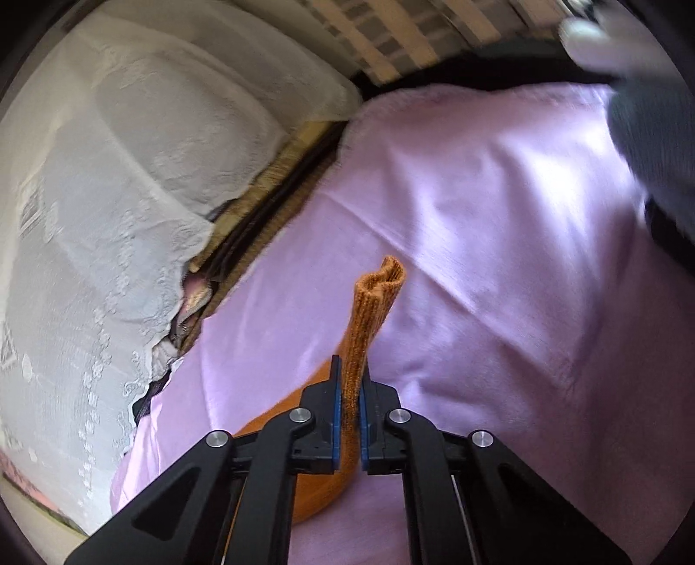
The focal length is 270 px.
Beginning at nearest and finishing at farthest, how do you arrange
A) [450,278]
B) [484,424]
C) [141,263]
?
[484,424]
[450,278]
[141,263]

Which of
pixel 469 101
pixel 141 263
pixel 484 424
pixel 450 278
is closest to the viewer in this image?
pixel 484 424

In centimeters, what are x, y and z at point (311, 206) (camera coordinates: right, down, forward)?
(-4.7, -10.8, 30.9)

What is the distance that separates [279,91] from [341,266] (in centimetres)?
46.3

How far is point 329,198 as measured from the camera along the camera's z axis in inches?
11.20

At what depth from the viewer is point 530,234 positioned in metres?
0.11

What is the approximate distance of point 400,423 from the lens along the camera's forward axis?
7.0 centimetres

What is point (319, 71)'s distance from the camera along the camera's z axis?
0.42 m

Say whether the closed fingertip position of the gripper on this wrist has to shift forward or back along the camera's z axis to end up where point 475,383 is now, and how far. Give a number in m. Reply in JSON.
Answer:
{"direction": "back", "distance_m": 0.033}

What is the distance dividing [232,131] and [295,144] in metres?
0.13

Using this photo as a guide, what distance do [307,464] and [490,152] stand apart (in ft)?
0.71

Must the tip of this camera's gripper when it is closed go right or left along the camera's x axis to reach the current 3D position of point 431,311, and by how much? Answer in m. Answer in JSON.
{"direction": "right", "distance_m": 0.041}

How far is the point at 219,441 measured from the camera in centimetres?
5.9

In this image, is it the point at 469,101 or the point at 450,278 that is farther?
the point at 469,101

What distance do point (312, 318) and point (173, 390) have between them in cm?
31.3

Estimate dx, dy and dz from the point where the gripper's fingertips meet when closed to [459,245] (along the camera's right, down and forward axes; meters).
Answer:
(0.062, -0.066, 0.016)

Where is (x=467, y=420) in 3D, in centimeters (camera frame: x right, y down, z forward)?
(4.5, 4.9, 8.9)

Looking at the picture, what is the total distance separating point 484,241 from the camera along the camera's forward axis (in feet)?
0.44

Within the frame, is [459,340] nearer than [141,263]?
Yes

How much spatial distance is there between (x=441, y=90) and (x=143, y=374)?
78.9 centimetres

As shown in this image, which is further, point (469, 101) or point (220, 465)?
point (469, 101)

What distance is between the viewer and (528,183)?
12.3 centimetres

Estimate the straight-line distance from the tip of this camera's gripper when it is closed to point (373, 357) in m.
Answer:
0.02

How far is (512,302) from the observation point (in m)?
0.10

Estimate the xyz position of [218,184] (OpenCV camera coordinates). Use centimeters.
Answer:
(-23.6, -19.7, 40.6)

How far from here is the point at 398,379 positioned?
0.409 feet

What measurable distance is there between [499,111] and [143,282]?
0.61 m
